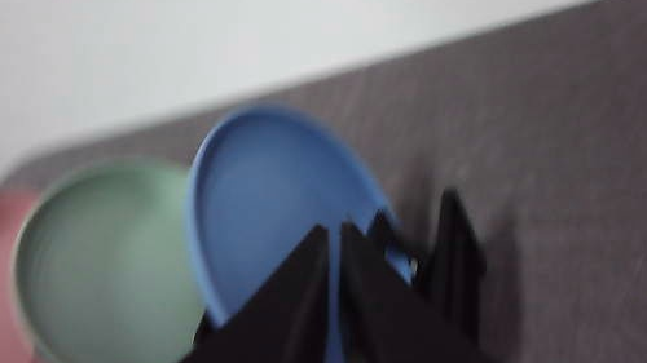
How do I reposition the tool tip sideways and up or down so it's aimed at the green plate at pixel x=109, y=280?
17 cm to the left and 21 cm down
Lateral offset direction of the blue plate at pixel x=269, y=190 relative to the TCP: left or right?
left
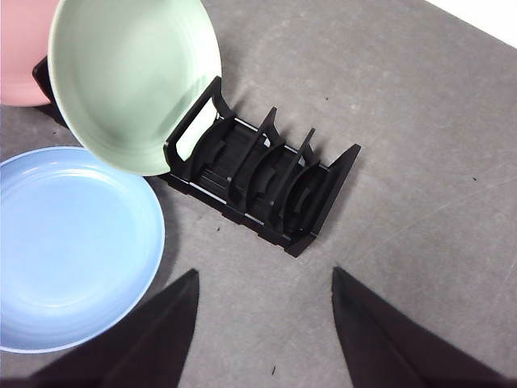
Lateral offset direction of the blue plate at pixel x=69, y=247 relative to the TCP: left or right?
left
